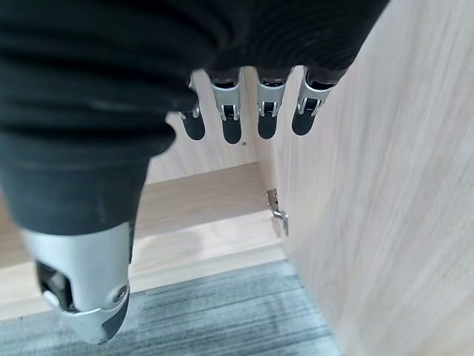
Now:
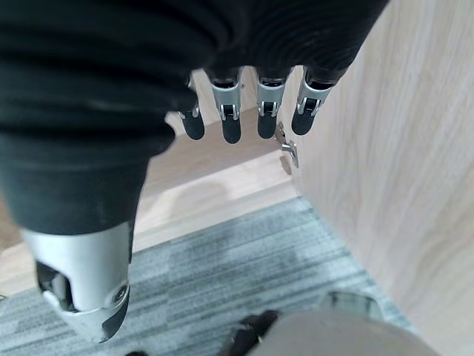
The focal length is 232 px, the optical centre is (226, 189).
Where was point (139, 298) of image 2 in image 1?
out of view
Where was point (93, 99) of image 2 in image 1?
on the gripper
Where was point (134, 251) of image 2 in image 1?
hidden
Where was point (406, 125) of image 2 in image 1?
[396, 243]
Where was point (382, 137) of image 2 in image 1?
[372, 244]
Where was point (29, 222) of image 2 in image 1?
on the gripper
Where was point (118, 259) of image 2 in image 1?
on the gripper
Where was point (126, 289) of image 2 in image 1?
on the gripper
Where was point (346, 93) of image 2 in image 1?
[339, 191]
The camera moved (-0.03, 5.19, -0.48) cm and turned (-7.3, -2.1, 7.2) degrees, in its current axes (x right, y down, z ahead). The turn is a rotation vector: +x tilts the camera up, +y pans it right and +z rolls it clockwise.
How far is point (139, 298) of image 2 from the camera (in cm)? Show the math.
Match in image 1: out of view, so can't triangulate
Depth: about 47.9 cm
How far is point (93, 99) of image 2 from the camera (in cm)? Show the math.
Match in image 1: it moves with the camera, so can't triangulate
Depth: about 4.5 cm
